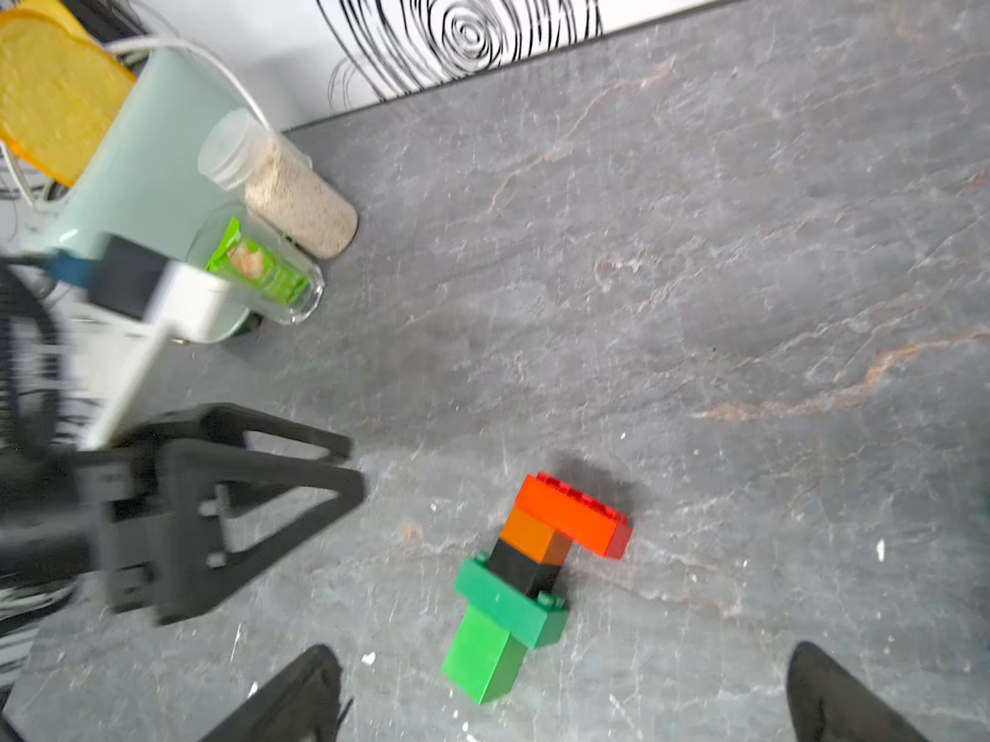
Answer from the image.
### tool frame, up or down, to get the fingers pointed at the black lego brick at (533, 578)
Down

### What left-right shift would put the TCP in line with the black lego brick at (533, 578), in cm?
Left 1.8 cm

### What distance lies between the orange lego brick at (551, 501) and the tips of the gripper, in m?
About 0.170 m

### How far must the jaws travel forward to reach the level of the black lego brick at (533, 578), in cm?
About 12.7 cm

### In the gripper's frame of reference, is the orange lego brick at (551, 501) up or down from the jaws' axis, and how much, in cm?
Down 7.7 cm

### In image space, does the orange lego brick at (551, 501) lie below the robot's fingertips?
No

